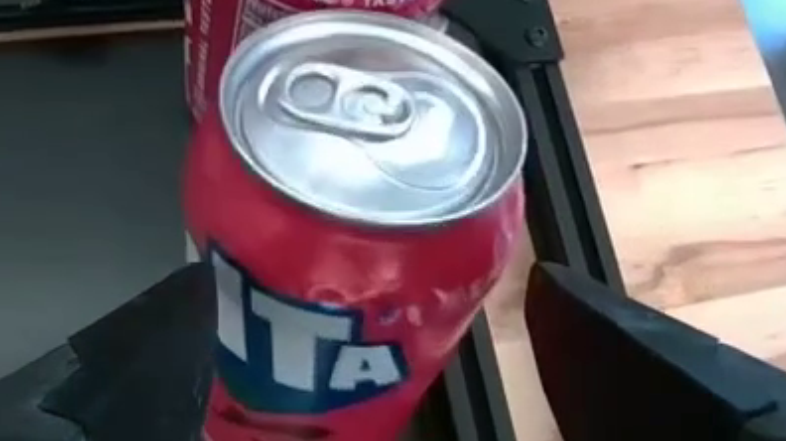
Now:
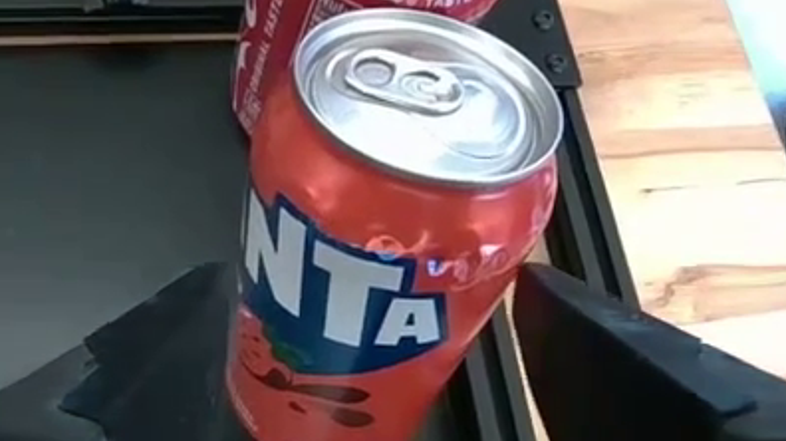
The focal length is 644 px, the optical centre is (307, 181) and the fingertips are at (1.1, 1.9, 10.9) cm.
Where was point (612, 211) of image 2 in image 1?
[596, 191]
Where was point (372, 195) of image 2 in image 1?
[311, 244]
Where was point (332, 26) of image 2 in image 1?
[259, 41]
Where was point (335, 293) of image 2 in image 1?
[280, 341]
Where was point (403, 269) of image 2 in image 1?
[351, 319]
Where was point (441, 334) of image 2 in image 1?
[401, 376]
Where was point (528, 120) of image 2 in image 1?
[489, 136]
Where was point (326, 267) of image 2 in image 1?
[266, 316]
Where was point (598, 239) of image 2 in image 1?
[581, 222]
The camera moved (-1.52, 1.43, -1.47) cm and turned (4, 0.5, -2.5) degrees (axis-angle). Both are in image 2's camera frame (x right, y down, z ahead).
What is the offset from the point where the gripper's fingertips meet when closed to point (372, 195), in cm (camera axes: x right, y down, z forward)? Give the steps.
Match in image 1: (311, 244)
Lens distortion: small
With the camera's turn undone = (311, 244) rotated by (-4, -0.5, 2.5) degrees = (302, 290)
Shift in y = 290 - 195 = 95 px
Pixels from centre = 290 - 181 = 109 px
Depth = (focal length * move down - pixels from centre * move ahead) / shift = (644 * 1.43 - 109 * (-1.47)) / 95 = (920.92 - (-160.23)) / 95 = 1081.15 / 95 = 11.4 cm
Right of the camera = (x - centre x) * depth / focal length = (372 - 307) * 11.4 / 644 = 1.2 cm
Down from the camera = (y - centre y) * depth / focal length = (195 - 181) * 11.4 / 644 = 0.2 cm
Offset = (right, down, depth) - fingertips = (1.2, 0.2, 11.4) - (1.1, 1.9, 10.9) = (0.1, -1.7, 0.5) cm
Between the fingers? maybe
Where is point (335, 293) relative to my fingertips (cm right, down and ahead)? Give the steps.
Match in image 1: (280, 341)
Lens distortion: small
With the camera's turn undone = (280, 341) rotated by (-4, -0.5, 2.5) degrees = (266, 388)
Shift in y = 388 - 293 = 95 px
Pixels from centre = 388 - 181 = 207 px
Depth = (focal length * move down - pixels from centre * move ahead) / shift = (644 * 1.43 - 207 * (-1.47)) / 95 = (920.92 - (-304.29)) / 95 = 1225.21 / 95 = 12.9 cm
Right of the camera = (x - centre x) * depth / focal length = (335 - 307) * 12.9 / 644 = 0.6 cm
Down from the camera = (y - centre y) * depth / focal length = (293 - 181) * 12.9 / 644 = 2.2 cm
Offset = (right, down, depth) - fingertips = (0.6, 2.2, 12.9) - (1.1, 1.9, 10.9) = (-0.5, 0.3, 2.0) cm
Between the fingers? no
